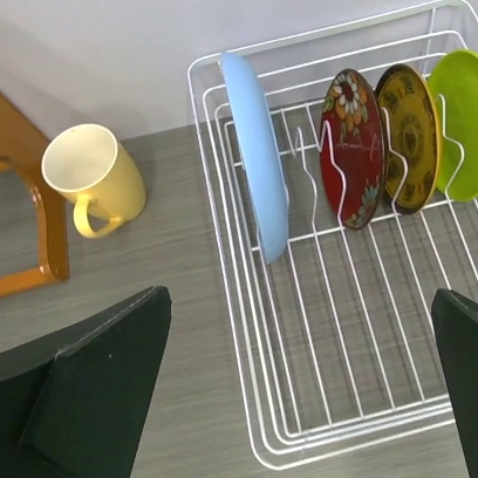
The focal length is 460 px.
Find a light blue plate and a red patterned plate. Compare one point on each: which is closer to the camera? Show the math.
Light blue plate: at (255, 154), depth: about 35.1 cm
Red patterned plate: at (352, 149), depth: about 46.9 cm
Comparison: 35.1 < 46.9
Closer to the camera: light blue plate
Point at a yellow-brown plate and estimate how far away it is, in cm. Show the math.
Pixel: (409, 136)
Edge pixels: (402, 65), (415, 211)
Size in the image = sqrt((415 - 402)^2 + (211 - 65)^2) = 147 px
Real size: about 14.5 cm
Depth = focal length * real size / size in the image = 460 * 14.5 / 147 = 45.4 cm
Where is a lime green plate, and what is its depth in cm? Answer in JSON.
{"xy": [471, 118], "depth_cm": 45.0}
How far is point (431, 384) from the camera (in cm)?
45.2
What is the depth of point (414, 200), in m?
0.472
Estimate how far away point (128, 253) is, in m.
0.529
